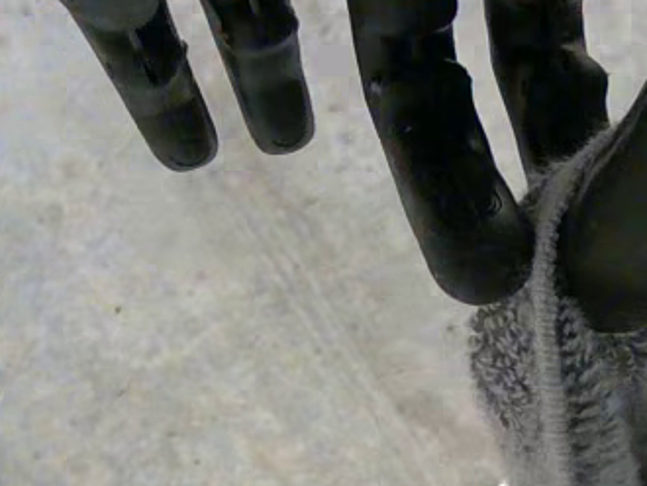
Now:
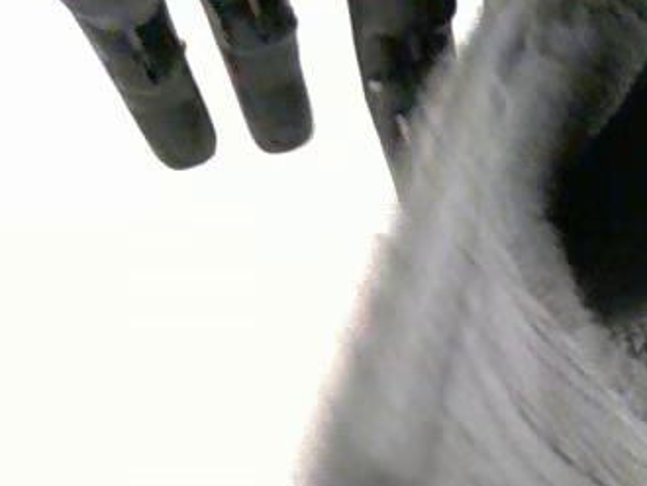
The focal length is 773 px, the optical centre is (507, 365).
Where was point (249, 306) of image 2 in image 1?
out of view
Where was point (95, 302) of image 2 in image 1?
out of view
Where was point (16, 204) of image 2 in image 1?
out of view
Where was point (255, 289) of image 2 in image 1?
out of view
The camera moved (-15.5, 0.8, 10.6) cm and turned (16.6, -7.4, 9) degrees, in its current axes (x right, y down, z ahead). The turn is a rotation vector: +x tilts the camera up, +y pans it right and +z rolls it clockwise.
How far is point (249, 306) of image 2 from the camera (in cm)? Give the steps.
In image 1: out of view, so can't triangulate
Estimated depth: about 56.9 cm
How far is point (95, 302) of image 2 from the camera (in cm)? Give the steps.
In image 1: out of view, so can't triangulate
Estimated depth: about 53.2 cm
